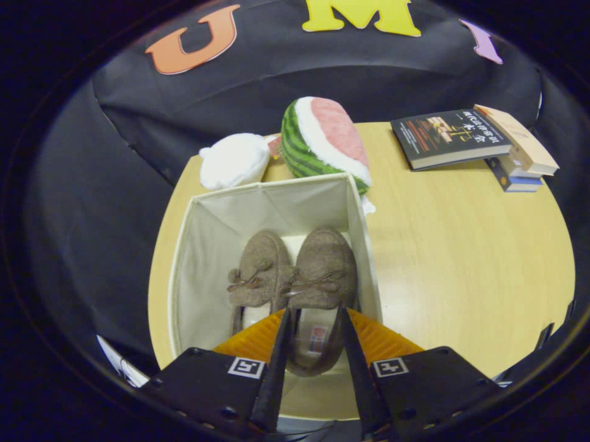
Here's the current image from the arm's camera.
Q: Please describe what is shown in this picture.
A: A gripper is positioned over a pale fabric box holding a pair of brown shoes, on a light wooden table with plush items and books, against a dark cloth backdrop with colourful letters.
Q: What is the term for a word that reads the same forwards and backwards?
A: Such a word is called a palindrome.
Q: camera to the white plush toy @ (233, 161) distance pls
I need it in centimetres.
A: 35.9
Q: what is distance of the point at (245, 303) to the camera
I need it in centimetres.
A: 24.8
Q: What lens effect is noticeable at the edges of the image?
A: The image has a wide-angle, fisheye appearance with darkened edges.
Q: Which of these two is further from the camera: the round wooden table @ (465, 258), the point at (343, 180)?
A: round wooden table @ (465, 258)
